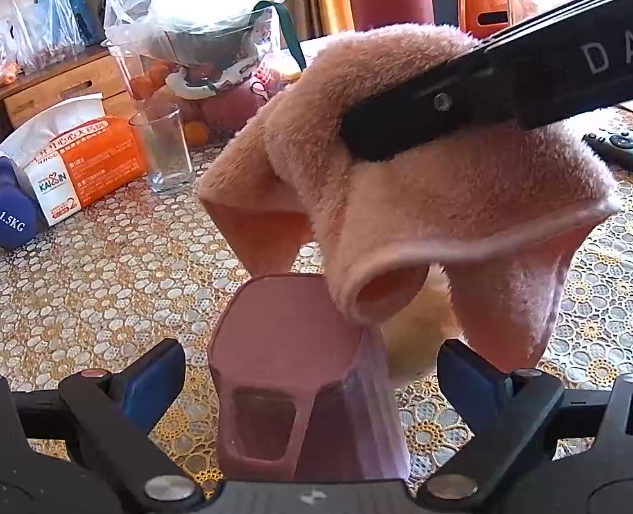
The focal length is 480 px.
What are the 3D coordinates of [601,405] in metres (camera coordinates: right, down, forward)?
(0.057, 0.030, 0.080)

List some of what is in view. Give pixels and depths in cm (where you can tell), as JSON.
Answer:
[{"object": "orange tissue pack", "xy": [85, 162], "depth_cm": 45.3}, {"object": "lace-covered table", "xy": [72, 305]}, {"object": "fluffy pink towel", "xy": [445, 202], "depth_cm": 13.3}, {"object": "mauve plastic container", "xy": [304, 381], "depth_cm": 13.5}, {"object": "empty glass", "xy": [165, 150]}]

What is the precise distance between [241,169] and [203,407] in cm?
14.7

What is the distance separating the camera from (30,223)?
42.9 centimetres

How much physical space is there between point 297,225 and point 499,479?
0.149 meters

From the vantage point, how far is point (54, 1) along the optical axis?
52.89 inches

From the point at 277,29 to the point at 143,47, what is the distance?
161mm

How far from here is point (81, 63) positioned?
1.397 m

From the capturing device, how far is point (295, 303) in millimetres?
159

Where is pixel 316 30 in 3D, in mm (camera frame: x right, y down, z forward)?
(0, -817, 1604)

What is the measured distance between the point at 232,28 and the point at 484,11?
14.24 inches

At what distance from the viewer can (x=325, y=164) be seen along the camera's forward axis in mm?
151

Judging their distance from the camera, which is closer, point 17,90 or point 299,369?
point 299,369

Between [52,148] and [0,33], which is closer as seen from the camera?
[52,148]

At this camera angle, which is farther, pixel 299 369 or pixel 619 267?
pixel 619 267

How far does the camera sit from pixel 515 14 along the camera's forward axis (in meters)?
0.464

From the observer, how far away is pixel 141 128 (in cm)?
44.1

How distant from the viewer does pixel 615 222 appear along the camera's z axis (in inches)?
12.97
